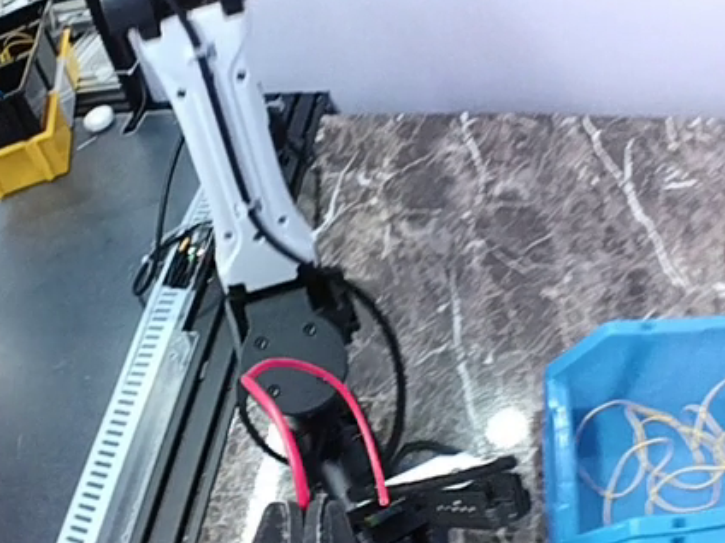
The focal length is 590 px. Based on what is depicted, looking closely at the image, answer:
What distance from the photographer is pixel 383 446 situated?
0.468 meters

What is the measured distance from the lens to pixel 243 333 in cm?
38.5

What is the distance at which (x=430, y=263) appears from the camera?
58.8 centimetres

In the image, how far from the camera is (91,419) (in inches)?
19.89

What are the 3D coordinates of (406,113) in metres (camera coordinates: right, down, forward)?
(0.064, -0.222, 0.807)

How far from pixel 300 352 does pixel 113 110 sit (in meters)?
0.721

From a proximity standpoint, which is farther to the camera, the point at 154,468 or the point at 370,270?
the point at 370,270

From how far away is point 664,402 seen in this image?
0.444 metres

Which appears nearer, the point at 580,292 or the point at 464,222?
the point at 580,292

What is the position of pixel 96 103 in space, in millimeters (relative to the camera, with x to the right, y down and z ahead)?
(-440, -278, 876)

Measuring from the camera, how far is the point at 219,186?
1.080 ft

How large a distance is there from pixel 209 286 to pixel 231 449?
0.619 ft

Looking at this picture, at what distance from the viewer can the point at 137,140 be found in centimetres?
78.6

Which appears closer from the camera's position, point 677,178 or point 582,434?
point 582,434

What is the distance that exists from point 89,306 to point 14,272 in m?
0.145

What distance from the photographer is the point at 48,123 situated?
717mm

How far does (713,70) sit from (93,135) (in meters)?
0.915
